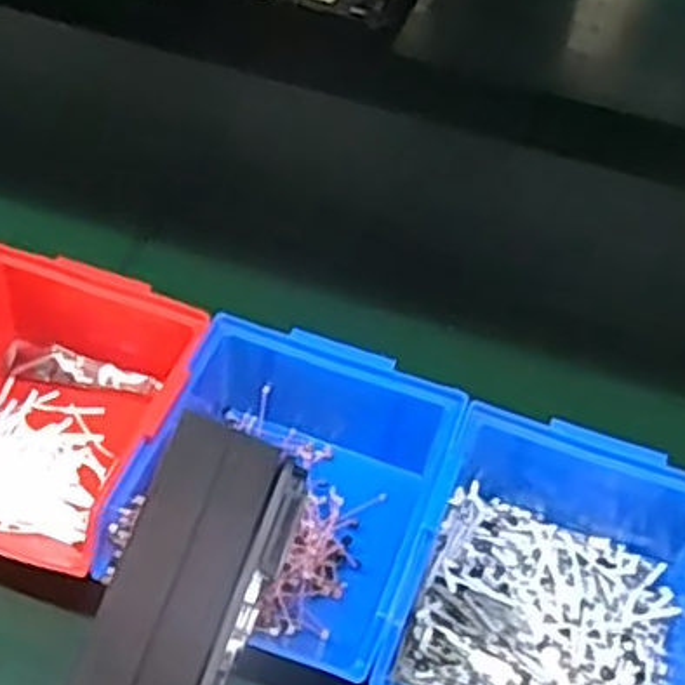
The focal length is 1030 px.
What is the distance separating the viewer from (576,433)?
0.456 meters

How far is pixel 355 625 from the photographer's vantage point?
0.434m

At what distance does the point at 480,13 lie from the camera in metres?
1.427

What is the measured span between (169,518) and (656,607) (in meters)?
0.323

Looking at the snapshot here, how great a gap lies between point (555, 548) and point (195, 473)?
30.9cm

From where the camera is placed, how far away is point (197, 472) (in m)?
0.196

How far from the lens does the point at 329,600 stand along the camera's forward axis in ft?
1.445

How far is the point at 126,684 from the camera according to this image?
17.5cm

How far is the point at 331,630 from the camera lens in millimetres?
430

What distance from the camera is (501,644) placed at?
437mm

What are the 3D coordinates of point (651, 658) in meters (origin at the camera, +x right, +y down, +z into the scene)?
(0.127, 0.133, 0.436)

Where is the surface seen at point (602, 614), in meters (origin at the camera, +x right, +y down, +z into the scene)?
(0.109, 0.117, 0.447)

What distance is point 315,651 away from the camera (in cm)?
42.0

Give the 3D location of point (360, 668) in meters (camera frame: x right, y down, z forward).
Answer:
(0.007, 0.135, 0.419)
